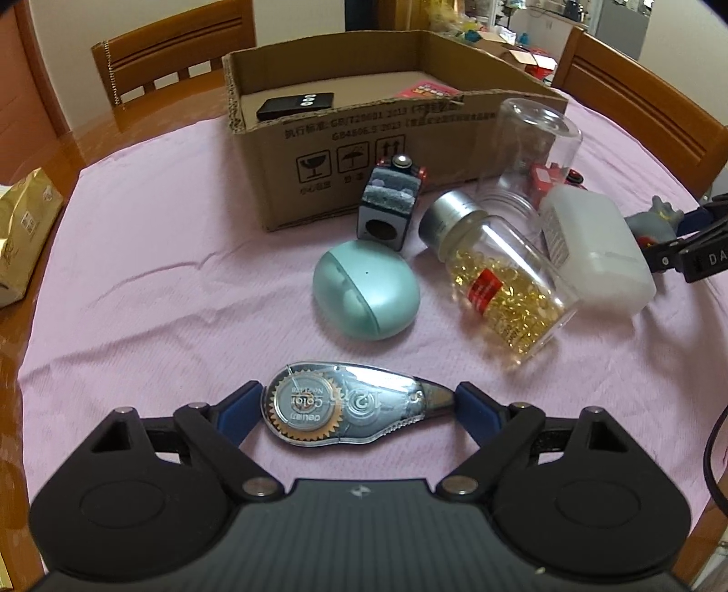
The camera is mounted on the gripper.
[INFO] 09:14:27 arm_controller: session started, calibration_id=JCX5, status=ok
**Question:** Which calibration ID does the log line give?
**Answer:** The calibration ID is JCX5.

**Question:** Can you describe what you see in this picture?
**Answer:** Your black gripper is around a shiny silver object above a table with a pink cloth, where a cardboard box, a pale green rounded object, a clear bottle of golden capsules and a white bottle also sit, with wooden chairs behind.

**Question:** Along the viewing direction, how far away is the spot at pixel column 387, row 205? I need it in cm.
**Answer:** About 16.0 centimeters.

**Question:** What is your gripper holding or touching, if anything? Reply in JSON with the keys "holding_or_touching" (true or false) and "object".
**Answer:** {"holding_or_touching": true, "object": "shiny silver object with a round gear-like design"}

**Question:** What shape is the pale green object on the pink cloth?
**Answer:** Rounded, like an egg

